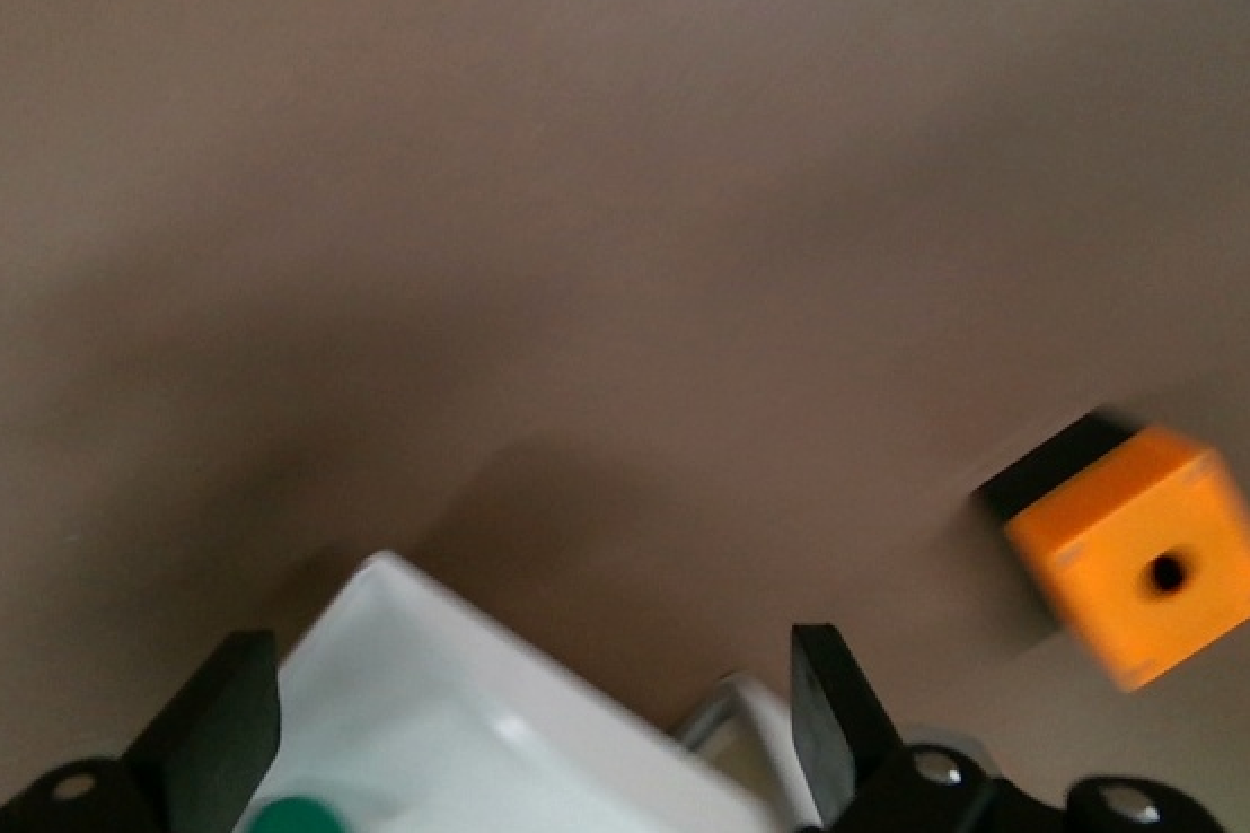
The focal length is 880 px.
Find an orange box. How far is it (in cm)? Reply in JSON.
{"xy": [1131, 527], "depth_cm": 34.8}
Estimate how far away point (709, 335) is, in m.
0.378
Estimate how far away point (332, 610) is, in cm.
30.7
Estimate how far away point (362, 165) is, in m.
0.352
